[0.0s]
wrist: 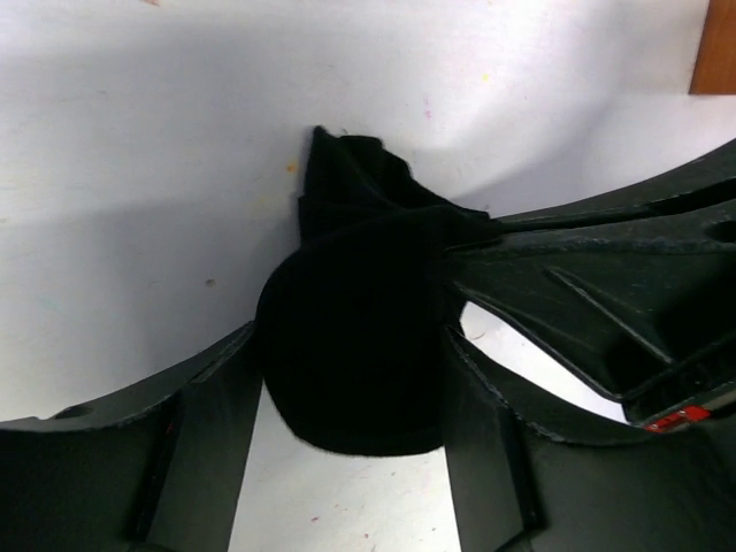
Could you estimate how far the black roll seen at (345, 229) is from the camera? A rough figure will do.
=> That's 5 in.
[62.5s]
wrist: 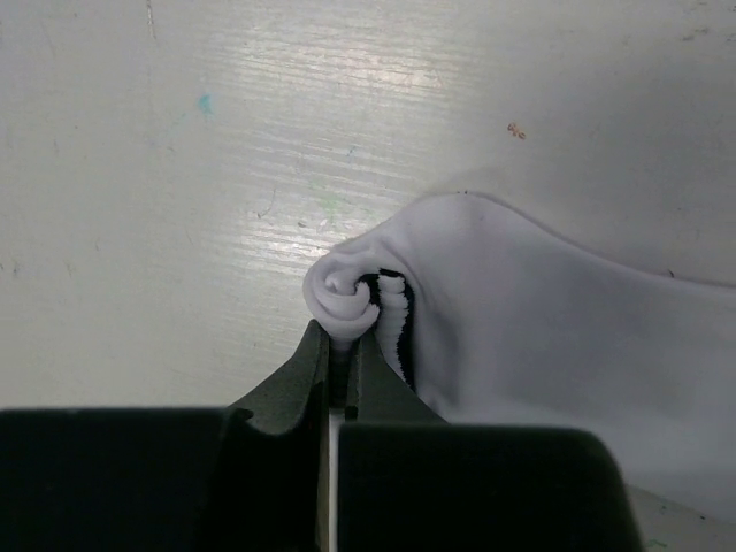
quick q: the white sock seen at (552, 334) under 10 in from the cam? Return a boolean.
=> True
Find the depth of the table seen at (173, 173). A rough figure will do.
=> The table seen at (173, 173) sits about 7 in away.
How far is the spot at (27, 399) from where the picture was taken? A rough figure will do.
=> It's 9 in away.
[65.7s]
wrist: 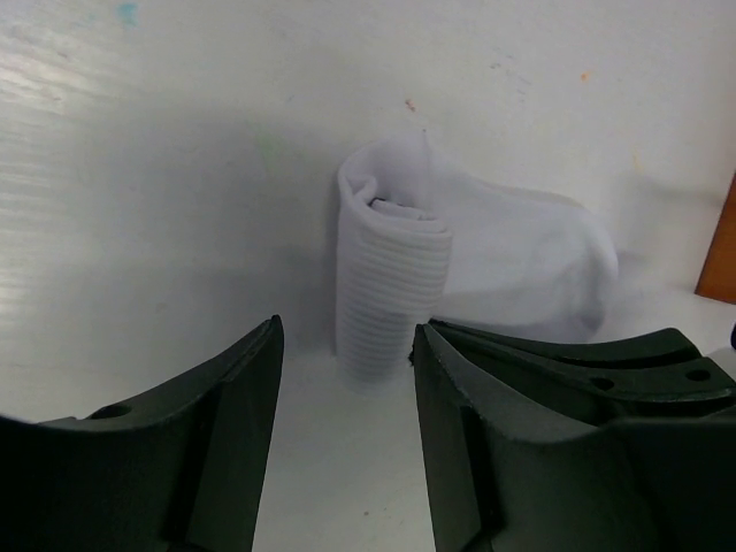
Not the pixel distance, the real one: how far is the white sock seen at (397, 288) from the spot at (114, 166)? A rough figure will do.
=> It's about 4 in.
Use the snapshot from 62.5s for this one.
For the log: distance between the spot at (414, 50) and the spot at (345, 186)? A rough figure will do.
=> About 2 in apart.
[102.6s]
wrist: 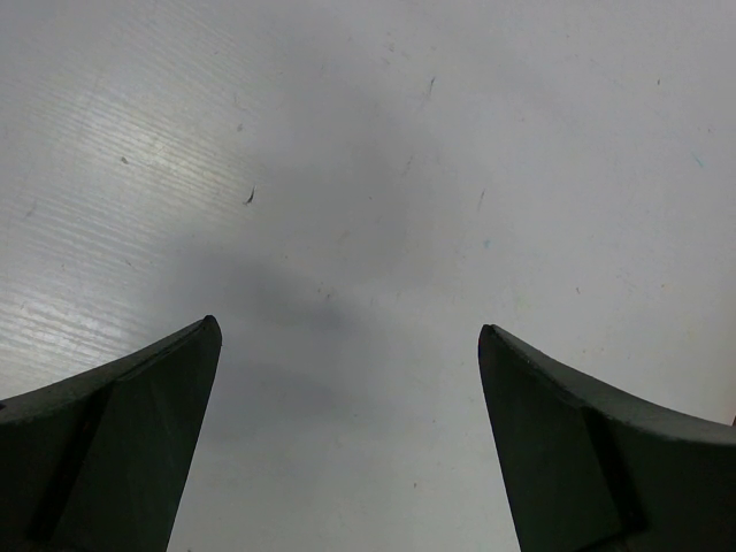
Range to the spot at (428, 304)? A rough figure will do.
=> Roughly 13 in.
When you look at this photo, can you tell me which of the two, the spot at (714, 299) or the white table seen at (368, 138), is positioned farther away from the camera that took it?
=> The spot at (714, 299) sits farther back.
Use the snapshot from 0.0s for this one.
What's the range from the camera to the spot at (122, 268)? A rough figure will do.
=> Its depth is about 5 in.
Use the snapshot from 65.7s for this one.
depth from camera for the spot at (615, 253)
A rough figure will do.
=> 11 in.
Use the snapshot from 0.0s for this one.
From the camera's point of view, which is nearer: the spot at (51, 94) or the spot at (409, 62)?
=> the spot at (51, 94)
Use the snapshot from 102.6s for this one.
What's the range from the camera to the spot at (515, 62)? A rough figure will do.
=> The camera is 13 in from the spot at (515, 62).
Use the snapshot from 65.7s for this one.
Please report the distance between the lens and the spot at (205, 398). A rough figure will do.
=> The spot at (205, 398) sits about 3 in away.
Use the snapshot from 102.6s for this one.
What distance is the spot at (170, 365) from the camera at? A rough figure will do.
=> It's roughly 4 in from the lens.
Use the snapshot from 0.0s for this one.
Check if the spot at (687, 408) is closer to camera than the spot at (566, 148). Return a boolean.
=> True
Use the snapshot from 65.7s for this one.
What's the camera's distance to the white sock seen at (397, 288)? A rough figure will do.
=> It's roughly 6 in from the lens.
